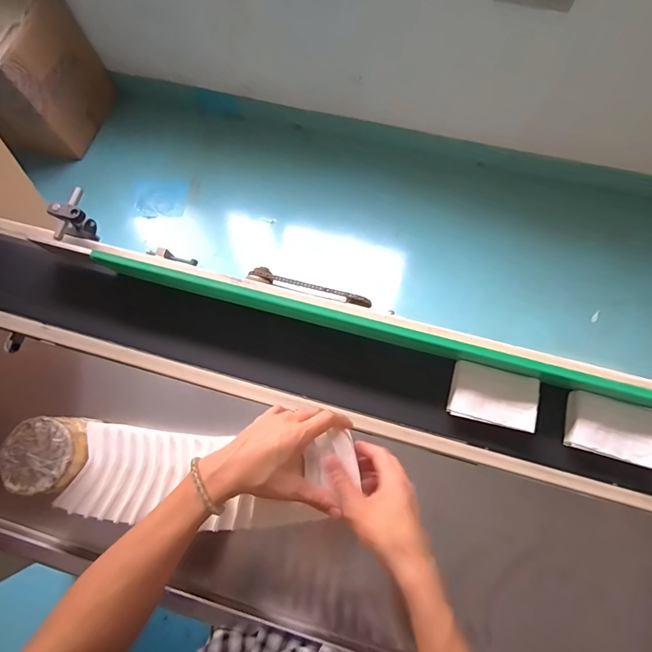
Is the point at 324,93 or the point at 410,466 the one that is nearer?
the point at 410,466

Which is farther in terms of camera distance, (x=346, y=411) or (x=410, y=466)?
(x=410, y=466)

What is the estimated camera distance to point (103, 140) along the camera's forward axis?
5.345 ft

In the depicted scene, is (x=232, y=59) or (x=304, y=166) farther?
(x=304, y=166)

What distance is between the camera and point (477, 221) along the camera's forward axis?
1.899 m

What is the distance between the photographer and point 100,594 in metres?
0.333

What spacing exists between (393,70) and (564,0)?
68.2 centimetres

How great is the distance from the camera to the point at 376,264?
2267 mm

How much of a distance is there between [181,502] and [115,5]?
1.995 m

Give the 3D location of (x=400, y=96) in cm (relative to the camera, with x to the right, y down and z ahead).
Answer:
(31.5, -97.0, 162.8)

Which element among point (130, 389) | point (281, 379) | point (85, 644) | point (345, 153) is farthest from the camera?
point (345, 153)

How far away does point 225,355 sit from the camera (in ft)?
2.543

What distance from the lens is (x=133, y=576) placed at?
0.344 meters

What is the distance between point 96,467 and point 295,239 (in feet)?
6.091

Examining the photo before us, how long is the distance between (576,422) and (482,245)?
159.2 cm

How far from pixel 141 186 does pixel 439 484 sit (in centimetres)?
170.2

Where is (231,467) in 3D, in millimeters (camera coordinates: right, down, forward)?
(-91, 136, 378)

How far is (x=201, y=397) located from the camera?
988mm

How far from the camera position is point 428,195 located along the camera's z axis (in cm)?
194.9

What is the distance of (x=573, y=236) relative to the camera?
69.45 inches

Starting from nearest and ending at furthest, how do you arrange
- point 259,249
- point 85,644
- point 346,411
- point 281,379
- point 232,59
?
point 85,644 → point 346,411 → point 281,379 → point 232,59 → point 259,249

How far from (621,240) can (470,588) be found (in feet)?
6.075

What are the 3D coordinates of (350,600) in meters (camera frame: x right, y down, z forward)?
(0.033, 0.376, 0.538)
